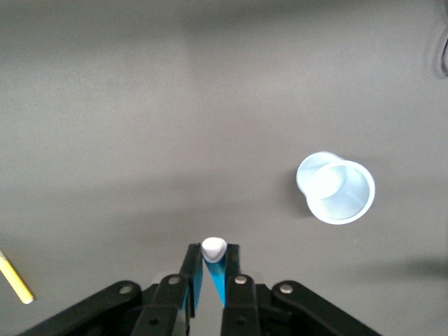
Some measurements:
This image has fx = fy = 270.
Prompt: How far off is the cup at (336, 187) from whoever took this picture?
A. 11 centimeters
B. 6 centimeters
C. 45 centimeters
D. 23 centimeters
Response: C. 45 centimeters

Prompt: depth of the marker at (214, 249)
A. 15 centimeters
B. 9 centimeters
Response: A. 15 centimeters

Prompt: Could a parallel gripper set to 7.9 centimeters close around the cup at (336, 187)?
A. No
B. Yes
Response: A. No

